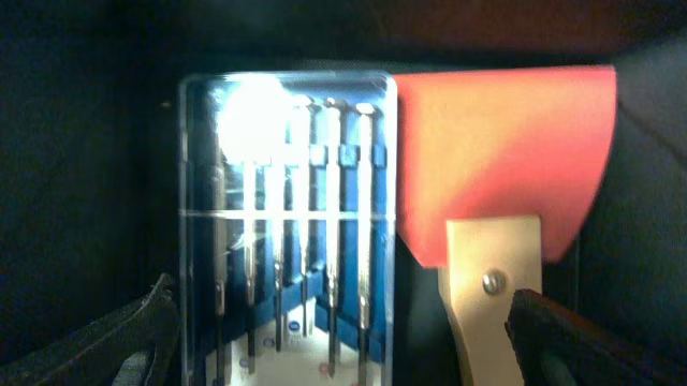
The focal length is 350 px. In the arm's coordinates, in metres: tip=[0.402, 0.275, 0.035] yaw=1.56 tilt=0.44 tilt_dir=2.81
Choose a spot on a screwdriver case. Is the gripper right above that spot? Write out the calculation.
Screwdriver case: at (259, 117)
Going straight down, the gripper lands at: (324, 279)
Error right in the image ~ -0.025 m
Error up in the image ~ 0.063 m
Image right, in the arm's axes = (cos(yaw), sin(yaw)) = (cos(1.56), sin(1.56)) = (0.011, 1.000)
Image up, in the arm's axes = (-sin(yaw), cos(yaw)) = (-1.000, 0.011)
Move = error right * image right + error up * image up = -0.025 * (0.011, 1.000) + 0.063 * (-1.000, 0.011) = (-0.063, -0.024) m
Target = tip + move = (0.402, 0.275) + (-0.063, -0.024) = (0.339, 0.251) m
Length of the move = sqrt((-0.063)**2 + (-0.024)**2) = 0.067 m
Lined up (within 0.02 m)? 0.067 >= 0.02, so no
